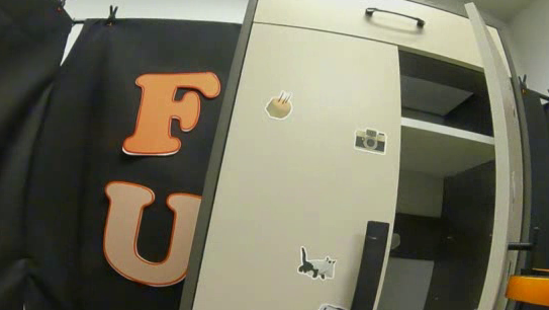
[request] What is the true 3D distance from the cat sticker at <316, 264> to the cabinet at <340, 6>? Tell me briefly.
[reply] Around 49.7 cm, point to point.
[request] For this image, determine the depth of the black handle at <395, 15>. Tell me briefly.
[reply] Around 52.8 cm.
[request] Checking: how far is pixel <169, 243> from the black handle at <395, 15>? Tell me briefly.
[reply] It's about 78.1 cm.
